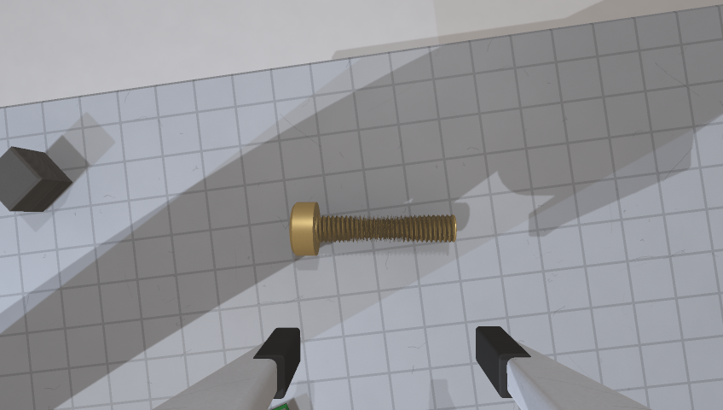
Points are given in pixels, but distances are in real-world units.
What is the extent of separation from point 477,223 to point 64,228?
0.831ft

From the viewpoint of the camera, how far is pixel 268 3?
3.696ft

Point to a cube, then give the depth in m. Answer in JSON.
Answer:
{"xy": [30, 180], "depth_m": 0.234}

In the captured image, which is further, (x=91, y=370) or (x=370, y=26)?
(x=370, y=26)

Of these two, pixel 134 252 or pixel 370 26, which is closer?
pixel 134 252

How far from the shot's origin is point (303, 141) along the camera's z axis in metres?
0.26

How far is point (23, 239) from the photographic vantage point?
0.26 metres

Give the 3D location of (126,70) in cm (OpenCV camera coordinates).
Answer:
(-63.9, -36.5, 113.9)

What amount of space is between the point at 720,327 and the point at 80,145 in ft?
1.30

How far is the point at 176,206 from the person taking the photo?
25.7 cm

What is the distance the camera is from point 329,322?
0.25 meters

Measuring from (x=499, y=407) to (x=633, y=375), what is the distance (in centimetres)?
7.9

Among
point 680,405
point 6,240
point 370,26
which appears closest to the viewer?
point 680,405

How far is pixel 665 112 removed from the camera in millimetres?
246

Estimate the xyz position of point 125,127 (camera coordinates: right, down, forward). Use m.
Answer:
(-0.146, -0.048, 0.260)

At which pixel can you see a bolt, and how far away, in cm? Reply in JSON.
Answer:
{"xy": [341, 228], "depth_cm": 23.1}

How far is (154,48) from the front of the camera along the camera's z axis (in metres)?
1.14

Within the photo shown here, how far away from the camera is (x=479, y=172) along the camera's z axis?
24.9 centimetres

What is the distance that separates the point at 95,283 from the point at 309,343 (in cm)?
13.7
